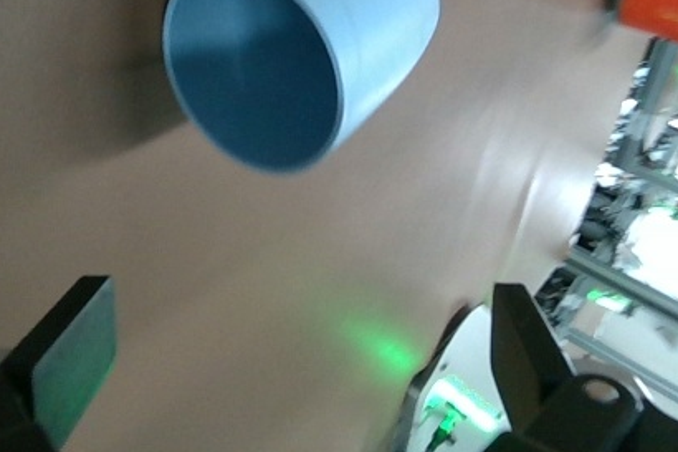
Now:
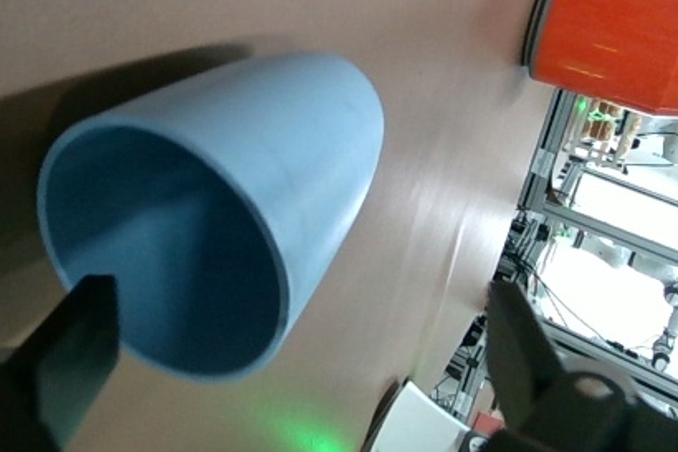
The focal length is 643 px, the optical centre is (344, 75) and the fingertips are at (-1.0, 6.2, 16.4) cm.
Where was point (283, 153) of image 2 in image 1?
[351, 1]
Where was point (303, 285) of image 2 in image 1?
[359, 106]
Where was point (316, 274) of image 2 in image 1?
[372, 104]
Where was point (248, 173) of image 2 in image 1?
[321, 8]
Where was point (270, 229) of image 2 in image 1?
[334, 50]
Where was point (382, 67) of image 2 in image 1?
out of view
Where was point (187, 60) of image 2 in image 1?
out of view
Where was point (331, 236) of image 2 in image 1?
[383, 88]
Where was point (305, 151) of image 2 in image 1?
[368, 6]
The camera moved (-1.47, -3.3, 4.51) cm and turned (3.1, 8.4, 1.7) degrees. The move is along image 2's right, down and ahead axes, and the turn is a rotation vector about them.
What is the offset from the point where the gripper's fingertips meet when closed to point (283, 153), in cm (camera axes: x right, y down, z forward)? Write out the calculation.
Match in image 1: (351, 1)
Lens distortion: small
Corrected for the turn = (351, 1) rotated by (-3.1, -8.4, -1.7) degrees = (255, 37)
Parallax in y = 37 − 153 = -116 px
Pixels from centre = 37 − 75 = -38 px
Depth = (focal length × move down − pixels from centre × move ahead) ÷ parallax = (643 × (-3.3) − (-38) × 4.51) ÷ (-116) = (-2121.9 − (-171.38)) ÷ (-116) = -1950.52 ÷ (-116) = 16.8 cm
Right of the camera = (x − centre x) × depth ÷ focal length = (283 − 344) × 16.8 ÷ 643 = -1.6 cm
Down from the camera = (y − centre y) × depth ÷ focal length = (153 − 75) × 16.8 ÷ 643 = 2.0 cm
Offset = (right, down, depth) − fingertips = (-1.6, 2.0, 16.8) − (-1.0, 6.2, 16.4) = (-0.6, -4.2, 0.4) cm
If I closed now, would that point be between the fingertips? no
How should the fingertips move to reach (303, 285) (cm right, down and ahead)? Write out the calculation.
Match in image 1: (359, 106)
Lens distortion: small
Corrected for the turn = (359, 106) rotated by (-3.1, -8.4, -1.7) degrees = (266, 142)
Parallax in y = 142 − 285 = -143 px
Pixels from centre = 142 − 75 = 67 px
Depth = (focal length × move down − pixels from centre × move ahead) ÷ parallax = (643 × (-3.3) − 67 × 4.51) ÷ (-143) = (-2121.9 − 302.17) ÷ (-143) = -2424.07 ÷ (-143) = 17.0 cm
Right of the camera = (x − centre x) × depth ÷ focal length = (303 − 344) × 17.0 ÷ 643 = -1.1 cm
Down from the camera = (y − centre y) × depth ÷ focal length = (285 − 75) × 17.0 ÷ 643 = 5.6 cm
Offset = (right, down, depth) − fingertips = (-1.1, 5.6, 17.0) − (-1.0, 6.2, 16.4) = (-0.1, -0.6, 0.6) cm
If I closed now, would that point be between the fingertips? maybe
